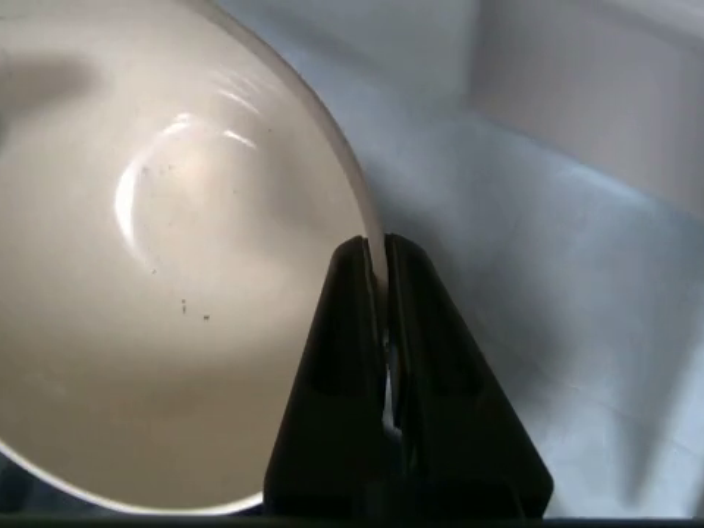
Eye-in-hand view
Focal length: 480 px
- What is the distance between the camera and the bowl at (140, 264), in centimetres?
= 17.7
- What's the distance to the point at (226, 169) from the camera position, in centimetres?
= 16.0
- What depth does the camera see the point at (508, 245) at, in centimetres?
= 65.4
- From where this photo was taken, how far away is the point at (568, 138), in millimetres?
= 534
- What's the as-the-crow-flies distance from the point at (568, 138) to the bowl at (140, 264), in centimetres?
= 49.9
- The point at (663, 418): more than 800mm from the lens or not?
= No
